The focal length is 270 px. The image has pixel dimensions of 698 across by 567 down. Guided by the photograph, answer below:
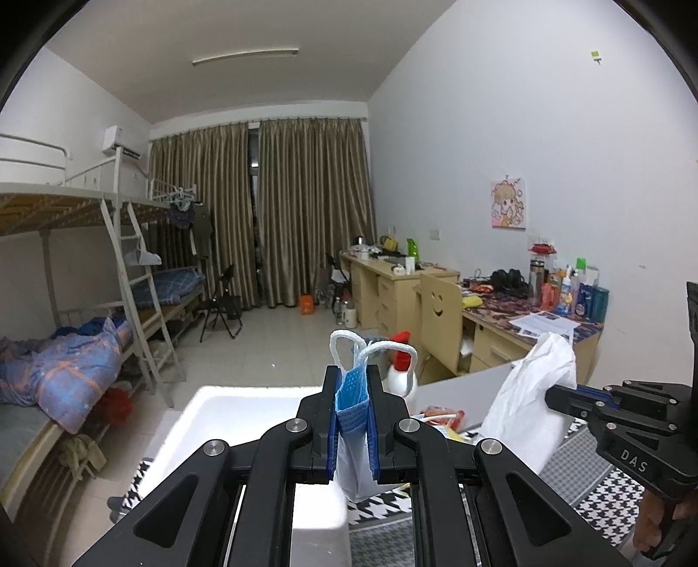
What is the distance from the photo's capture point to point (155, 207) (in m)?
1.962

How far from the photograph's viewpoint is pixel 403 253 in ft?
9.684

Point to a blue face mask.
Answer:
(352, 406)

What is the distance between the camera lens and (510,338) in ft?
2.604

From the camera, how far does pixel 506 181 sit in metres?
1.309

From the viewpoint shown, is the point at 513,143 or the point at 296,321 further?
the point at 296,321

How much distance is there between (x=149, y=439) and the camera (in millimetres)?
1134

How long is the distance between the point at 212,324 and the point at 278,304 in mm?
1072

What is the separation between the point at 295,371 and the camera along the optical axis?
205.2 centimetres

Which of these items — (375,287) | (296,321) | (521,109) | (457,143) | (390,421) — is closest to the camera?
(390,421)

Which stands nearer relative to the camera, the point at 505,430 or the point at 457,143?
the point at 505,430

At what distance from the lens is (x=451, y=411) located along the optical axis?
1.390ft

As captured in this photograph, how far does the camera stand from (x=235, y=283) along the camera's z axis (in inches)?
138.84

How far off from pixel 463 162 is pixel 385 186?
1.634 metres

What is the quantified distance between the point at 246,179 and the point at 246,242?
891 millimetres

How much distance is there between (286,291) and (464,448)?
12.352 ft

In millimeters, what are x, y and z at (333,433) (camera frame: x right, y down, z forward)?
(-5, 40, 76)

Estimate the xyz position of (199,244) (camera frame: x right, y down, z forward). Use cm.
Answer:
(-193.2, -76.3, 297.8)
